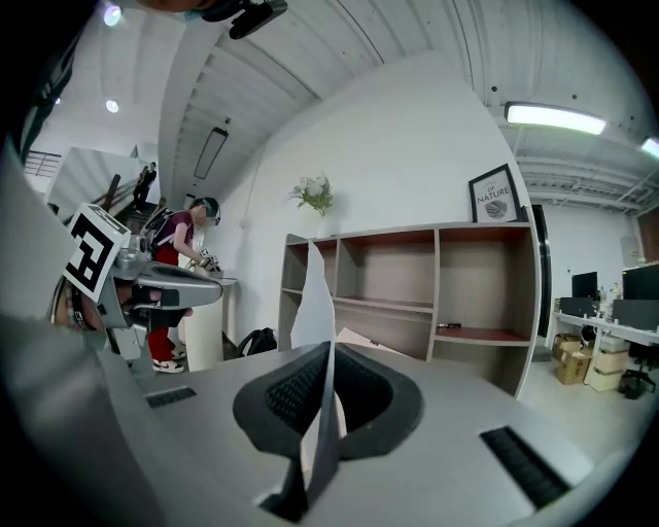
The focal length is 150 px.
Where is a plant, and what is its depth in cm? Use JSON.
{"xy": [314, 192], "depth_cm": 66.1}
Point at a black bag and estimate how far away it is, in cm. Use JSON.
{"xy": [262, 339], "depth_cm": 80.2}
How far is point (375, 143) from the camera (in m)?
0.680
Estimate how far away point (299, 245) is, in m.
0.726
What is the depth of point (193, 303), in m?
0.141
